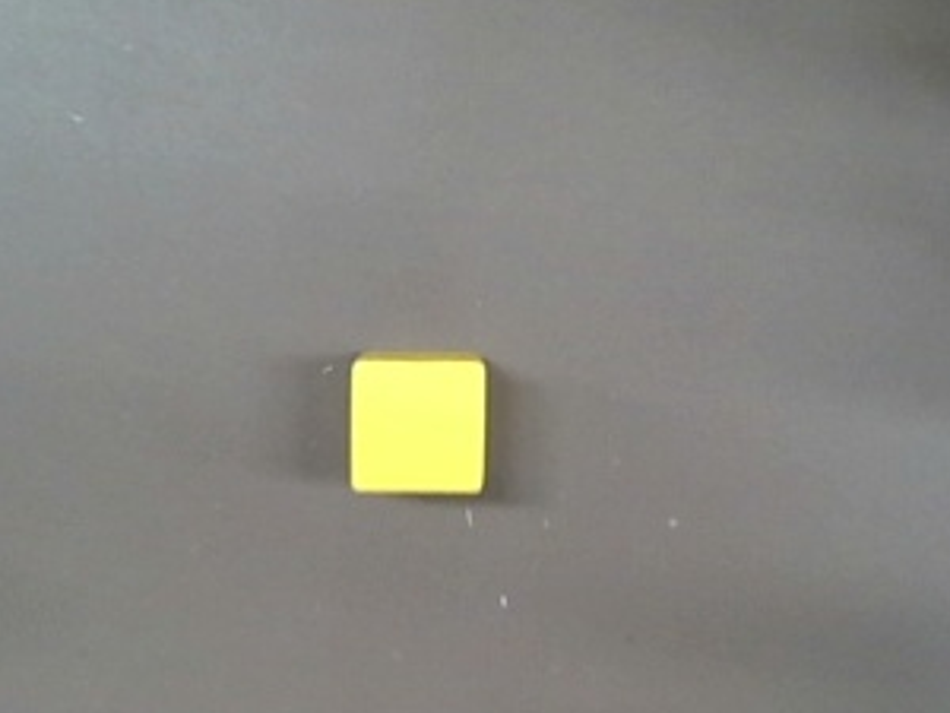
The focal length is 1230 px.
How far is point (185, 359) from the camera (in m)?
0.504
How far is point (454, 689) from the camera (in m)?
0.522
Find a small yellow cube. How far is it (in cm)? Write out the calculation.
Position in the image: (419, 404)
Edge pixels: (419, 356), (419, 492)
Size in pixels = 492 − 356 = 136 px
Actual size ≈ 5.1 cm
Distance = focal length × actual size ÷ size in pixels = 1230 × 5.1 ÷ 136 = 46.1 cm
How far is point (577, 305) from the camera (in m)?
0.498
